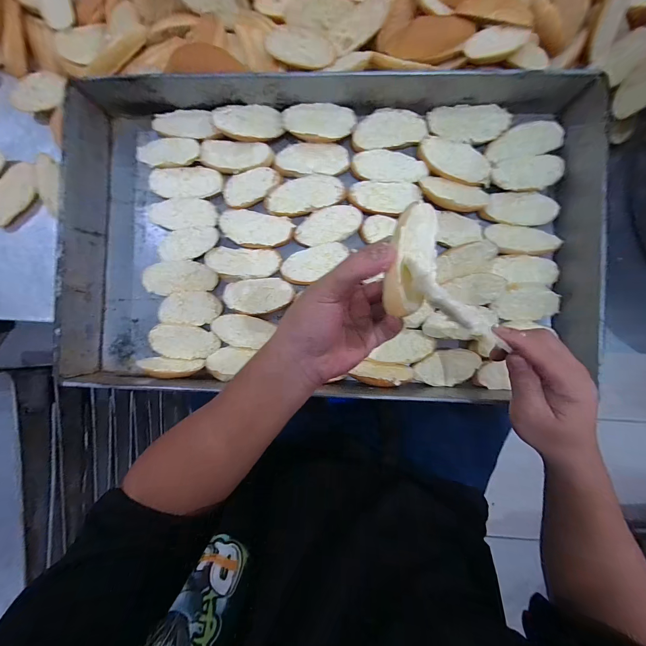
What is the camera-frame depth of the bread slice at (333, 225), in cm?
37.8
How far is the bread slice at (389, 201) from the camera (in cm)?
37.6
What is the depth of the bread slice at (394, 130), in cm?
37.7
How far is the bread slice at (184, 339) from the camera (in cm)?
38.4
